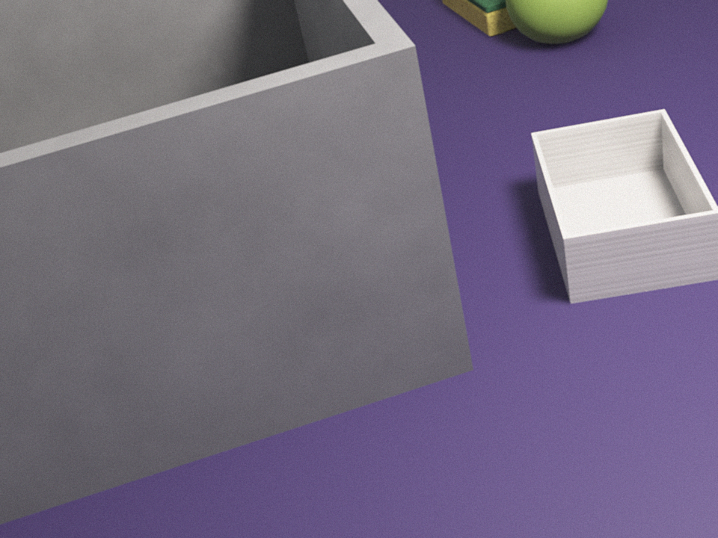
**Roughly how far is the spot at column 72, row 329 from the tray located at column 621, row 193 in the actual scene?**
About 321 mm.

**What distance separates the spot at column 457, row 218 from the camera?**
I'd say 636 mm.

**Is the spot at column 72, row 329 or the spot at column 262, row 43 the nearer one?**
The spot at column 72, row 329 is nearer the lens.

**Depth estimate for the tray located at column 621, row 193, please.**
Maybe 619 mm.

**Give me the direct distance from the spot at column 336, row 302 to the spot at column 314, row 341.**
Around 22 mm, point to point.

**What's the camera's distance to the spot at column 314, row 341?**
Close to 492 mm.

